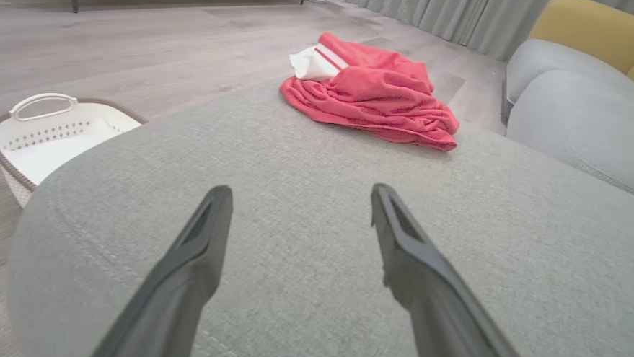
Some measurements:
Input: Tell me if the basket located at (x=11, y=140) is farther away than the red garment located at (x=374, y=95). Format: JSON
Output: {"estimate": true}
